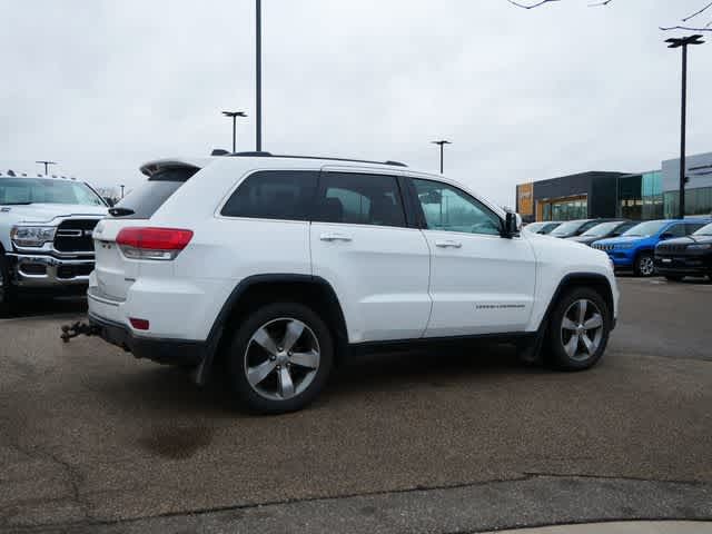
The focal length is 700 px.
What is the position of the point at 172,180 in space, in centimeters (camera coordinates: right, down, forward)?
(-126, -60, 486)

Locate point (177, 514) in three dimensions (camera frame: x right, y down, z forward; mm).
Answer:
(-818, 1134, 3227)

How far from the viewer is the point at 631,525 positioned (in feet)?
10.4

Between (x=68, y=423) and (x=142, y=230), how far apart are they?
53.8 inches

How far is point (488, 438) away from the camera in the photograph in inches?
171

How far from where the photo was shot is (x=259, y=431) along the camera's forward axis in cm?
446

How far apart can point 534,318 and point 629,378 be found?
0.97m

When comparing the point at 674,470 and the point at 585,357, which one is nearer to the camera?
the point at 674,470

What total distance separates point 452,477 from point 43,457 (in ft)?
7.45

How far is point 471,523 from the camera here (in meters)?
3.16

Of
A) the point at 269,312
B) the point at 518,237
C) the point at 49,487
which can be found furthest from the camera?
the point at 518,237

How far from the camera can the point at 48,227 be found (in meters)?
8.72

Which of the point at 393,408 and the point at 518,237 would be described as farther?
the point at 518,237

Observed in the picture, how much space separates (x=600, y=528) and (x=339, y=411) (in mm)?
2189

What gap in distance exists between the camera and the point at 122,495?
3.43 metres

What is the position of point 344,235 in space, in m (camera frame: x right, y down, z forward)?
(-0.08, -0.22, 4.97)

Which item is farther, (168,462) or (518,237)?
(518,237)

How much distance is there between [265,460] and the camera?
395 cm

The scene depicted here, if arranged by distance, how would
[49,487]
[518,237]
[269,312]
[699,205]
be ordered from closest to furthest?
[49,487]
[269,312]
[518,237]
[699,205]

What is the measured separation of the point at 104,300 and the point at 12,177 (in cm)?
639

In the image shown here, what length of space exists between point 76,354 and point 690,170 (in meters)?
45.7

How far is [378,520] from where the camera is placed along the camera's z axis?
10.5 ft

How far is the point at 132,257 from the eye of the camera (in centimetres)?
451
